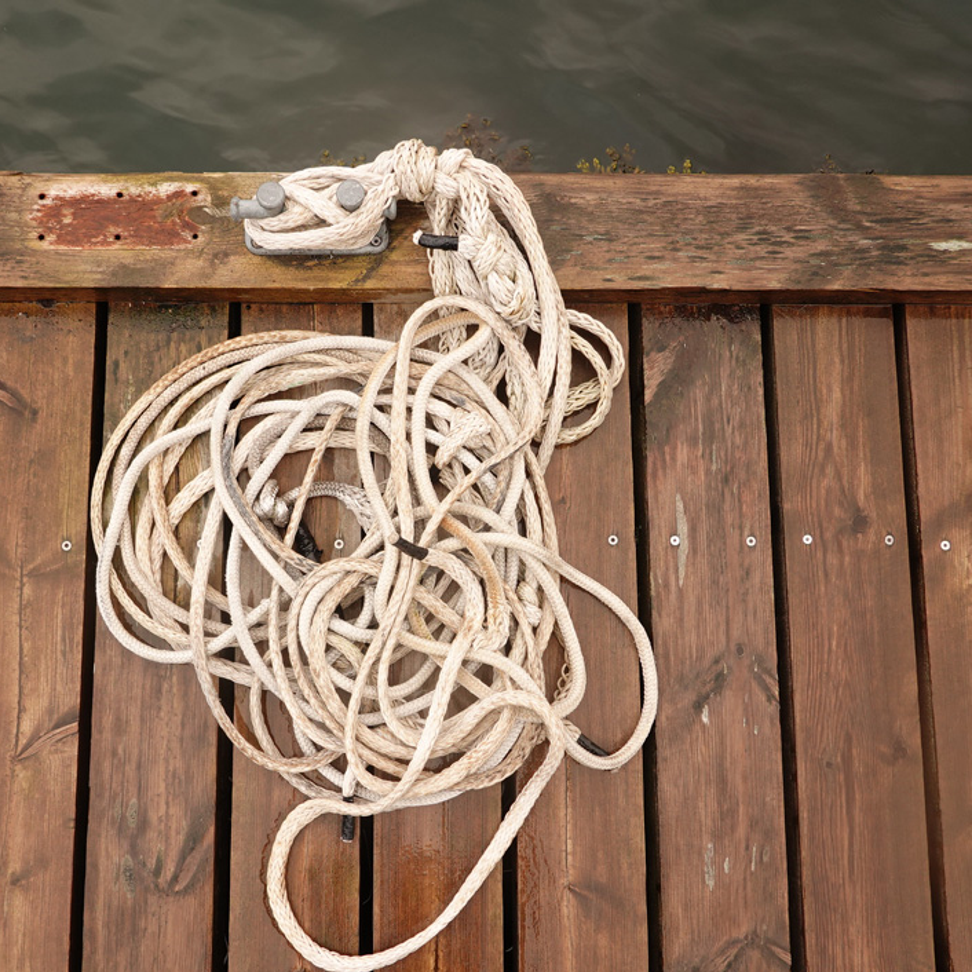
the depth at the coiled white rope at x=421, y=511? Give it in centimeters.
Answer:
From where the picture was taken, the coiled white rope at x=421, y=511 is about 118.5 cm away.
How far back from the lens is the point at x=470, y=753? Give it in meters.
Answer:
The distance from the camera to the point at x=470, y=753 is 1.155 m.
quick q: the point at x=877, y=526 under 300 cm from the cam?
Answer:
Yes
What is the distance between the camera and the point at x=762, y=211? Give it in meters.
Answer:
The distance between the lens and the point at x=762, y=211 is 1.280 m.
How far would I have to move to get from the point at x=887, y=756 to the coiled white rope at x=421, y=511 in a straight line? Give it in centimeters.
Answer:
The coiled white rope at x=421, y=511 lies at a distance from the point at x=887, y=756 of about 54.2 cm.
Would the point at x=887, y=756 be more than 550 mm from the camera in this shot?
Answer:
Yes
